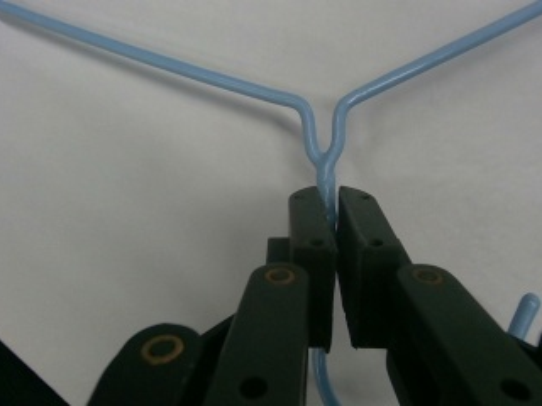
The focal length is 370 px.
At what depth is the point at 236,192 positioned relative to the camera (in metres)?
0.135

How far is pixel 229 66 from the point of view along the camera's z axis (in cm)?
13.6

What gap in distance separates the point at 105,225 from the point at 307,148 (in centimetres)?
8.1

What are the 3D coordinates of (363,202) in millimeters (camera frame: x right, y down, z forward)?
(24, 0, 92)

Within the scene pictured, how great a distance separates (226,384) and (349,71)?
0.369 feet

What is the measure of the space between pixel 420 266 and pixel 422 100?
75 millimetres

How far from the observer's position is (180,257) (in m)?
0.139

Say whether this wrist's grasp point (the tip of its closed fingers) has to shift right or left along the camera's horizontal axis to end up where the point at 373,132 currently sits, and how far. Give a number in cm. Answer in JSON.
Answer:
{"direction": "right", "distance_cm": 2.0}

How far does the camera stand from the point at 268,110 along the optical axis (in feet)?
0.437

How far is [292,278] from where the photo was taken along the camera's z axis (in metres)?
0.069

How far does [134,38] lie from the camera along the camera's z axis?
0.464ft

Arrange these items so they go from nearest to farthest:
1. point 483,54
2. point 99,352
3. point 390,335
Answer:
point 390,335 < point 483,54 < point 99,352

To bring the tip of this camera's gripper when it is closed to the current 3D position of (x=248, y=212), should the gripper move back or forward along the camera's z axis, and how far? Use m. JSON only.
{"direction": "forward", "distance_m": 0.023}

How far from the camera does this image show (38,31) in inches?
5.83

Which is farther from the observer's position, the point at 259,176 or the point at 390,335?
the point at 259,176

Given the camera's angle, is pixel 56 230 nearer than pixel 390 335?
No

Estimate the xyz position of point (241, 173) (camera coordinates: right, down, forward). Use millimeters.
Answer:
(-10, -11, 135)

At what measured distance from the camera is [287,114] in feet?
0.433

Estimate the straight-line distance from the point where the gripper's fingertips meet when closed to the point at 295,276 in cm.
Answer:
4.5

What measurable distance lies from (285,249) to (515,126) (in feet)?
0.310

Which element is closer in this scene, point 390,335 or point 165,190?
point 390,335

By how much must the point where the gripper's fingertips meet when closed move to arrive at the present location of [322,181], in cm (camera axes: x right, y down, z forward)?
(0.2, -1.4, 1.5)

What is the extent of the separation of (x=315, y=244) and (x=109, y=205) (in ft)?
0.318

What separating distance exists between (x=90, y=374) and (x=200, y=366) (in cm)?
11.5

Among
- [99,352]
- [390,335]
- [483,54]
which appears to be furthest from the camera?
[99,352]

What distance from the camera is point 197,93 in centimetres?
13.8

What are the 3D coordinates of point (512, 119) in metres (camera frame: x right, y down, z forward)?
(0.082, -0.029, 0.119)
